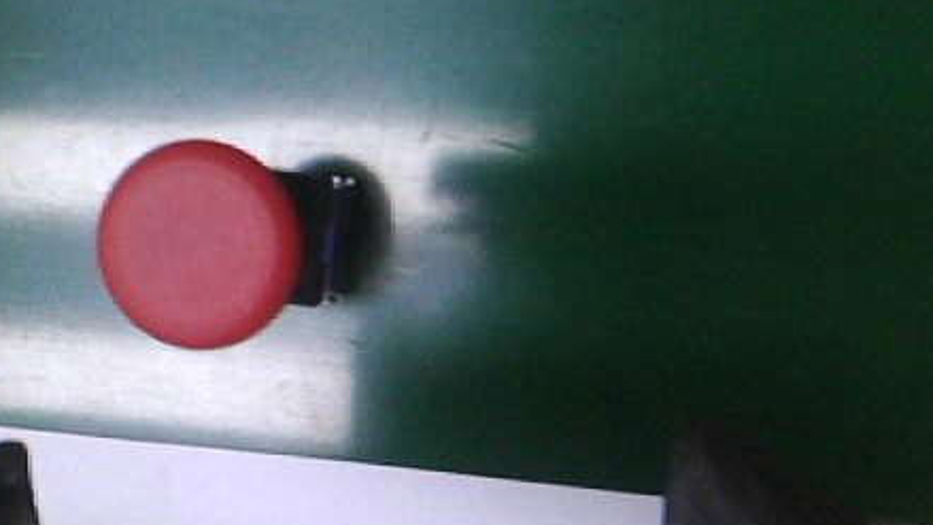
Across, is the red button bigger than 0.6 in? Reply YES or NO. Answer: YES
